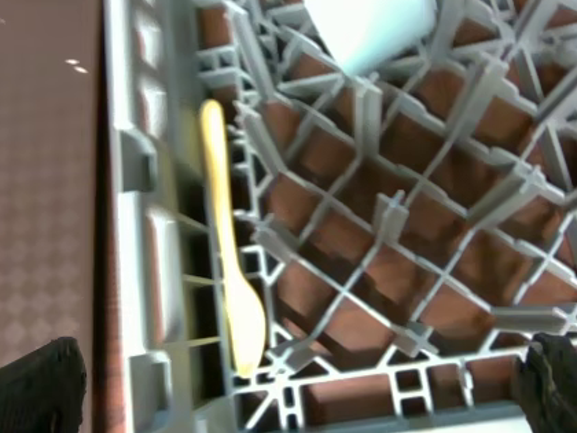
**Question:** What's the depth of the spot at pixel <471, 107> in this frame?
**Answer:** 21.5 cm

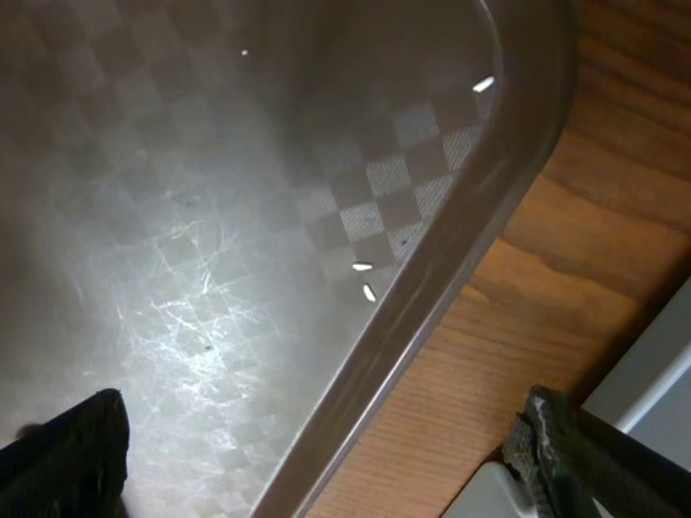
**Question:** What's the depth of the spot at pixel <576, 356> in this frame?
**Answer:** 18.9 cm

